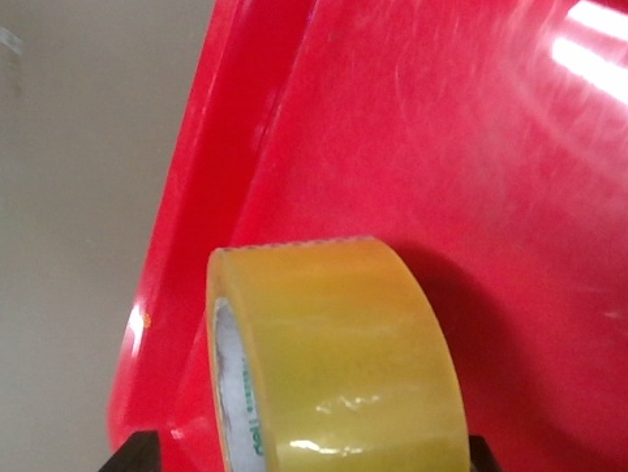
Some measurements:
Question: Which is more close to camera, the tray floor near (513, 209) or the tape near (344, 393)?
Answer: tape

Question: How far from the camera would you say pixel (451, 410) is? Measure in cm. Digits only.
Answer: 12.1

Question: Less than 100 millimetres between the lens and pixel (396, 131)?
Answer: No.

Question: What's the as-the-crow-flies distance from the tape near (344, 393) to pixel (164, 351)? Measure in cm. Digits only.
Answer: 18.4

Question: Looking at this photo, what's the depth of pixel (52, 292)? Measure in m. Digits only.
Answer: 0.396

